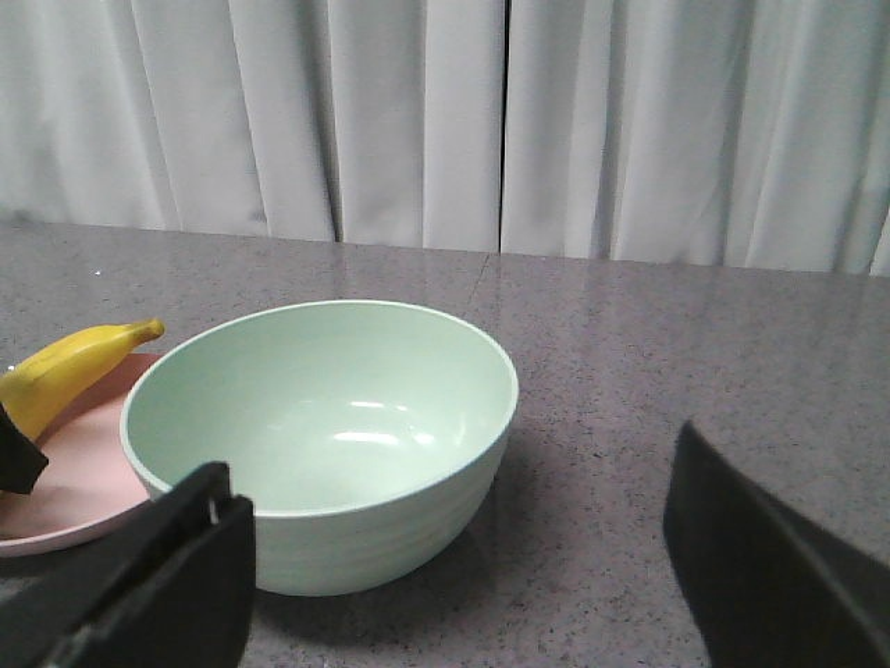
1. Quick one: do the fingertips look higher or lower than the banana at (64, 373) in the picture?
In the picture, the fingertips appear lower than the banana at (64, 373).
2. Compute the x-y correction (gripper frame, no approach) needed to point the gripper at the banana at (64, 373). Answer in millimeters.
It's 265 mm to the left and 132 mm down in the gripper's frame.
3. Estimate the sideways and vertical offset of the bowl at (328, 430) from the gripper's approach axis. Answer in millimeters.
Aligning the claw with the bowl at (328, 430) in the gripper's own frame takes 77 mm to the left and 151 mm down.
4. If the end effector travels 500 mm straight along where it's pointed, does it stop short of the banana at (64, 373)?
No
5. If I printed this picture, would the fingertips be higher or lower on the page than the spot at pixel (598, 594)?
In the picture, the fingertips appear higher than the spot at pixel (598, 594).
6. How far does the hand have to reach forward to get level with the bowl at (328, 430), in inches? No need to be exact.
11 in in the pointing direction.
